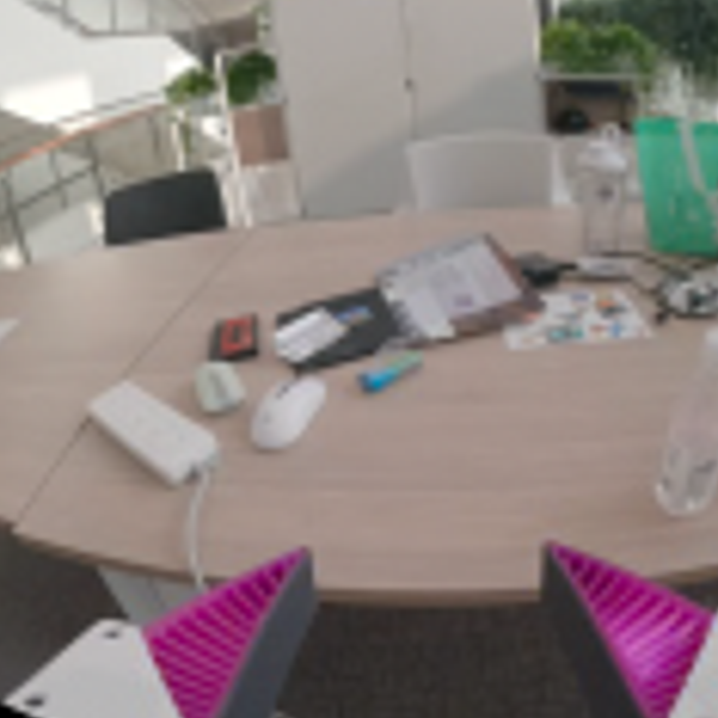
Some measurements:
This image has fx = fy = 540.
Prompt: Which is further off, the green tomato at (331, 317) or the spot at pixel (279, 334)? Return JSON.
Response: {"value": null}

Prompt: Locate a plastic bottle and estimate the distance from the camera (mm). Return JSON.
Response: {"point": [690, 457], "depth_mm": 374}

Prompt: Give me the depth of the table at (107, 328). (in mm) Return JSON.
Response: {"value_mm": 980}

